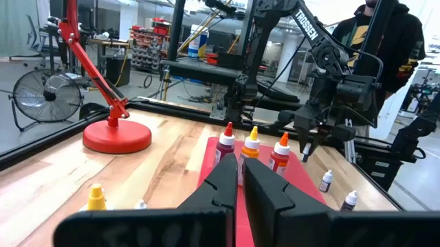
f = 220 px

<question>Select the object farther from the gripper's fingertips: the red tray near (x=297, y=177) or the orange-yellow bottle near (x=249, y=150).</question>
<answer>the red tray</answer>
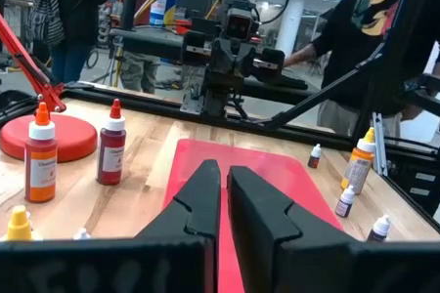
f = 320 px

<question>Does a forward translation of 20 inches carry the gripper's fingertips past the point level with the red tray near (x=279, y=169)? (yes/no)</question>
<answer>yes</answer>
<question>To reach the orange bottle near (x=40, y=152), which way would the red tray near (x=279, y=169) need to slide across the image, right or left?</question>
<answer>left</answer>
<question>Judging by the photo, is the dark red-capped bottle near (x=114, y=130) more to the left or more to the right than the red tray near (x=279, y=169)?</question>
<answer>left</answer>
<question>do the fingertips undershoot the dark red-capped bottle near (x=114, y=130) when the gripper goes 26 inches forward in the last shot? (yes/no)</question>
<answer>no</answer>
